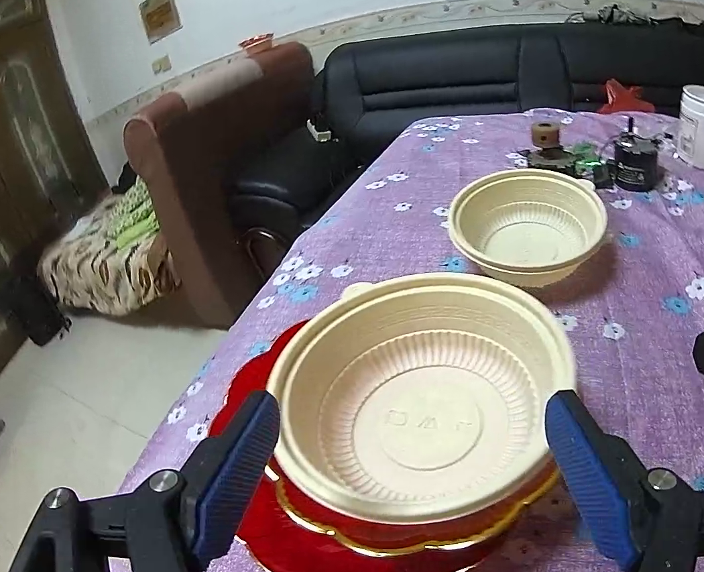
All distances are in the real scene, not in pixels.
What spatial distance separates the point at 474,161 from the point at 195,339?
1472 millimetres

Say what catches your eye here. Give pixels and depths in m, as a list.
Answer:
- red plate (362, 563): 0.173 m
- cream bowl (422, 402): 0.219 m

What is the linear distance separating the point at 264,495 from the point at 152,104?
127.9 centimetres

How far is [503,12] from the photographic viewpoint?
134.2 centimetres

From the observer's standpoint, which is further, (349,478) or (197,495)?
(349,478)

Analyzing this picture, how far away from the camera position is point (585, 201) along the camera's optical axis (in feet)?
1.101

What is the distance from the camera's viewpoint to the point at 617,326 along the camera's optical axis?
0.894ft

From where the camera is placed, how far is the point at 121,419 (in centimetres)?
142.7

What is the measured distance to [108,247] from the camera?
1.741 meters

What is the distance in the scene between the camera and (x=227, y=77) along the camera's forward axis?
1335mm

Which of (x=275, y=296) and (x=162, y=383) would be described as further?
(x=162, y=383)

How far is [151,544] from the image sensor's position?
6.0 cm

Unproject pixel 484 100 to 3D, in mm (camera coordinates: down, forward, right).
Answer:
(-689, 1359, 471)

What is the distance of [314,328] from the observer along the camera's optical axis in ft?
0.757

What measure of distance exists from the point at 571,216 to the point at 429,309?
22.2 cm

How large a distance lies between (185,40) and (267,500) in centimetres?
249.6

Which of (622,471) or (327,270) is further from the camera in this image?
(327,270)

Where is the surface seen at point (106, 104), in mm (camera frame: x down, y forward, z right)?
(-1317, 2478, -1896)
